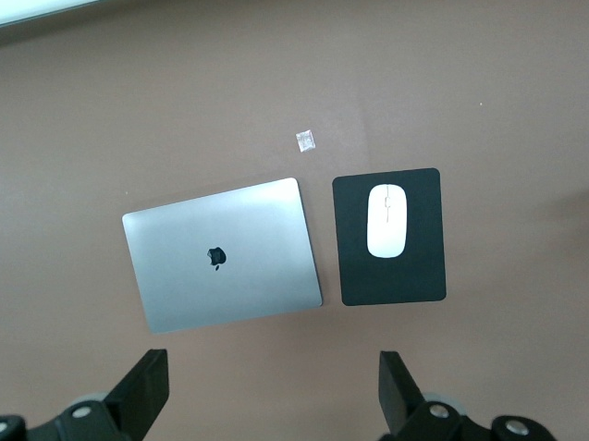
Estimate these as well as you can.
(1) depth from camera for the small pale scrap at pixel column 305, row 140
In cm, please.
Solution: 56.2cm.
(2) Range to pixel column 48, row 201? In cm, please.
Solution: 62.4cm.
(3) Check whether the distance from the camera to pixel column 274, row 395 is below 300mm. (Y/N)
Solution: N.
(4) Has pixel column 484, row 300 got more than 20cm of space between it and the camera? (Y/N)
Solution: Y.
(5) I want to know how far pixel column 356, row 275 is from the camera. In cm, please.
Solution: 57.0cm.
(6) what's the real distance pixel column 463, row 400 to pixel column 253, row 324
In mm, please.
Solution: 361mm.
